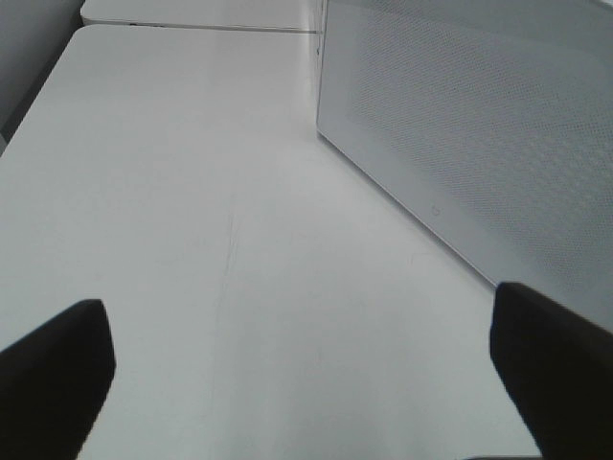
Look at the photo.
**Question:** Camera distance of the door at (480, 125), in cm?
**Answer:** 34.9cm

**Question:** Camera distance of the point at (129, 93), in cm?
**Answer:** 58.7cm

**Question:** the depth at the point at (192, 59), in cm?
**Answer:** 64.0cm

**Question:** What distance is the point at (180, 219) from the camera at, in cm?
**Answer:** 45.7cm

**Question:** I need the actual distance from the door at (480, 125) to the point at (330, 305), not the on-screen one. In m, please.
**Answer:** 0.186m

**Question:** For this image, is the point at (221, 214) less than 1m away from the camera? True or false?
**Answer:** true

